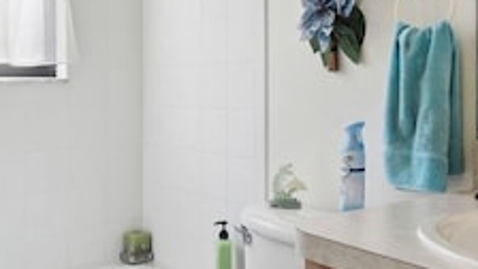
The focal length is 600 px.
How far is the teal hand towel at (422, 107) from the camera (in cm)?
135.4
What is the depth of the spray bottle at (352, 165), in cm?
153.5
